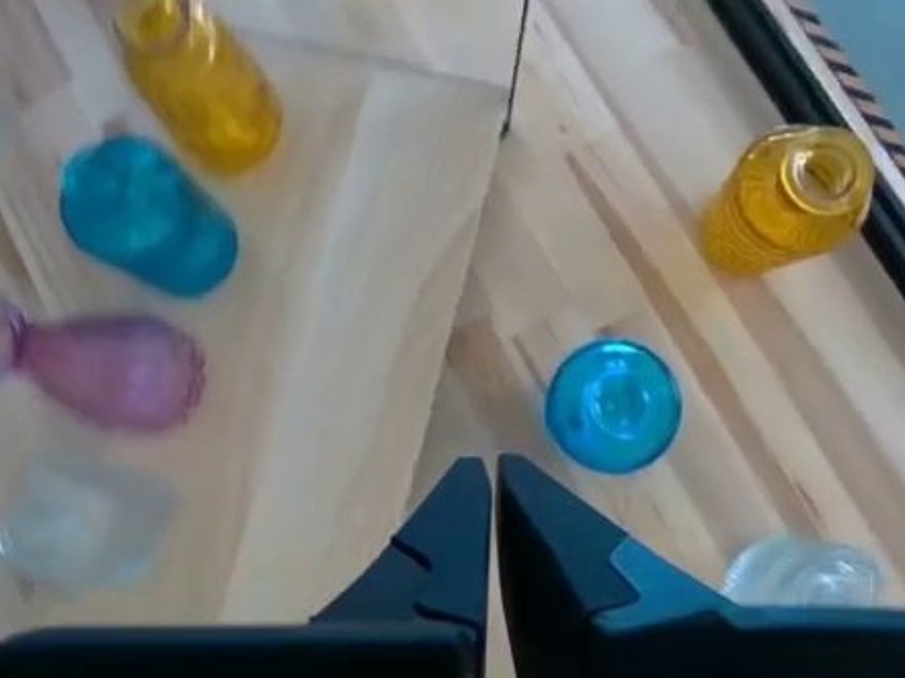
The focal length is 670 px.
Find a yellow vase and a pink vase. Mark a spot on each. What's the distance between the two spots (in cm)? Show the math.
Yellow vase: pixel (789, 208), depth ≈ 34.7 cm
Pink vase: pixel (113, 362), depth ≈ 32.6 cm
Difference in the image plane ≈ 35.1 cm
Depth difference = 34.7 - 32.6 = 2.1 cm
Straight-line distance = sqrt(difference in the image plane^2 + depth difference^2) = sqrt(35.1^2 + 2.1^2) = 35.2 cm
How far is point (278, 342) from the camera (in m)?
0.40
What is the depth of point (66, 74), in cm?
47.0
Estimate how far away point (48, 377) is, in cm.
29.8
